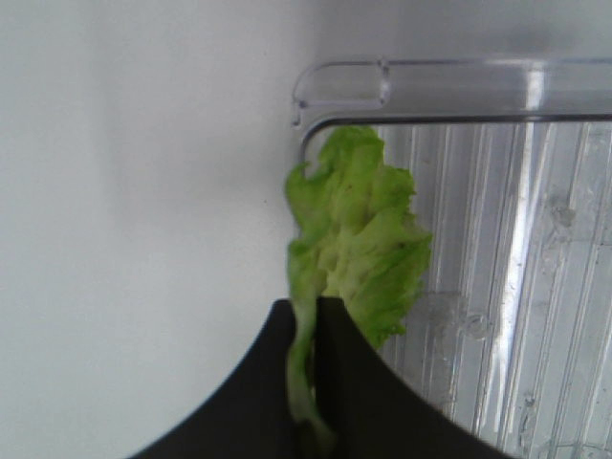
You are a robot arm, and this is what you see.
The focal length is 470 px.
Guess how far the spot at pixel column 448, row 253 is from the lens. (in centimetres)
17.5 centimetres
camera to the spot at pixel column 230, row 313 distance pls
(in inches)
7.2 inches
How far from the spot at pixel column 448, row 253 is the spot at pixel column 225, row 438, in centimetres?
13.0 centimetres
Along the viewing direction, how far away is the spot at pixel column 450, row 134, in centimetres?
16.2 centimetres
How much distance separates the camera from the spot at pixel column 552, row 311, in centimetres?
18.2 centimetres
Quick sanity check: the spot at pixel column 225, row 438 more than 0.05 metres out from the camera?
yep
